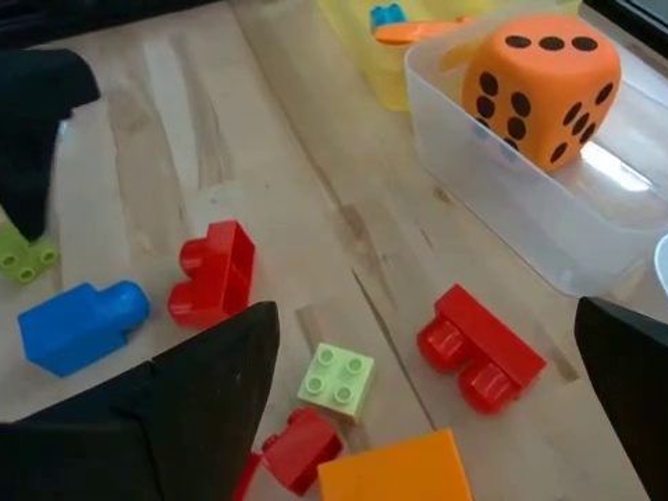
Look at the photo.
Operator: What's the depth to the light-green block at x=337, y=380, in meters?
Robot: ~0.234 metres
Operator: Is the blue block at x=74, y=327 at a distance of less than 0.35 metres from the tips of the gripper fingers? (yes/no)
Robot: yes
Operator: Which one is closer to the fingertips here, the orange die at x=542, y=84 or the small yellow block at x=412, y=471?
Robot: the small yellow block
